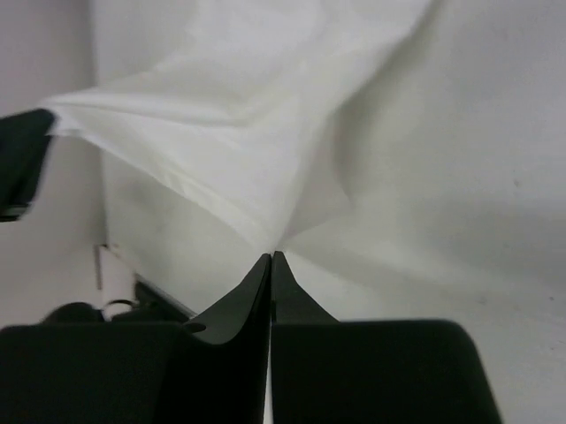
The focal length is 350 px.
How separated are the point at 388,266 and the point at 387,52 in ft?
0.419

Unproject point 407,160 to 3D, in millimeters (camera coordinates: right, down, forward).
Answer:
(71, -32, 200)

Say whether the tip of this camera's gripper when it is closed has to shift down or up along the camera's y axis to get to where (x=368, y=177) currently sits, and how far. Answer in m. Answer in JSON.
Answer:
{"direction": "up", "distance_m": 0.043}

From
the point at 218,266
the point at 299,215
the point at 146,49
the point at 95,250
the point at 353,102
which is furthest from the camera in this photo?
the point at 95,250

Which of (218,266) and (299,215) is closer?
(299,215)

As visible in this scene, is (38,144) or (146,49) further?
(146,49)

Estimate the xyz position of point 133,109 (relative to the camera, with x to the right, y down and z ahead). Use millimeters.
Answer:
(-118, -82, 270)

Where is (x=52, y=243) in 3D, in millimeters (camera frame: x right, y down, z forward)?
(-438, 53, 649)

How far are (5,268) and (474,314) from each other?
729 mm

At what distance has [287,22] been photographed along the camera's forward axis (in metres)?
0.257

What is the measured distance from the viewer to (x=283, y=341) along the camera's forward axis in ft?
0.107

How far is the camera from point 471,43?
0.552 ft

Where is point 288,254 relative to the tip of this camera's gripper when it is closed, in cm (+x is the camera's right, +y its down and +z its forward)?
(0.8, 1.3, 13.4)

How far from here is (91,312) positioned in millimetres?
418

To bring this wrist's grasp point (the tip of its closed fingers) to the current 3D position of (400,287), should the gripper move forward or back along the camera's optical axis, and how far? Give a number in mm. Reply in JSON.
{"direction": "forward", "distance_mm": 63}

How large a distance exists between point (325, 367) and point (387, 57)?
20.8 cm

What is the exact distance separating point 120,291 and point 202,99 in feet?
1.524

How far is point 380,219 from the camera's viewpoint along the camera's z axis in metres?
0.217

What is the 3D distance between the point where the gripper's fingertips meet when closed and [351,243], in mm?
100

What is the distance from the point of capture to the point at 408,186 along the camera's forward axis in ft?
0.661

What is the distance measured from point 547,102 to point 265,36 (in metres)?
0.204

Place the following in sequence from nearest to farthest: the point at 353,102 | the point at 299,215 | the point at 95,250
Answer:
the point at 353,102, the point at 299,215, the point at 95,250

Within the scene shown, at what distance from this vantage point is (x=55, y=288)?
66.3cm

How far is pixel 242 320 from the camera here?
7.9 centimetres

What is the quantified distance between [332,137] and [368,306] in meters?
0.117

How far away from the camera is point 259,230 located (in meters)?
0.281

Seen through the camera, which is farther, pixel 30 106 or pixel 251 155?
pixel 30 106
